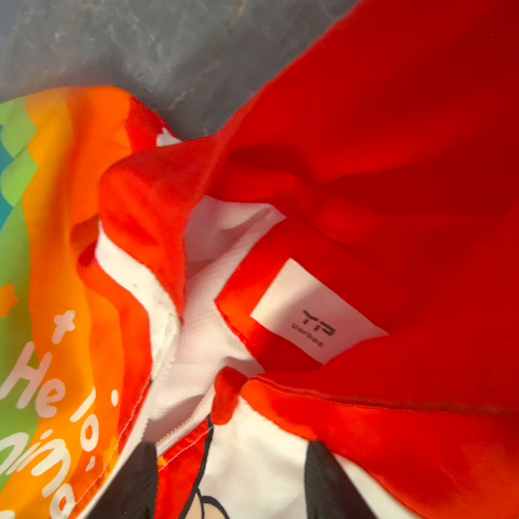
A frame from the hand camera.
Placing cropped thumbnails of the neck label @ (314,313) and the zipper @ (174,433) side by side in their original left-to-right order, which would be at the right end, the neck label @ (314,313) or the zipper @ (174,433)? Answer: The neck label.
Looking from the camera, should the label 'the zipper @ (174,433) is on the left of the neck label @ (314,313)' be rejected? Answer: No.
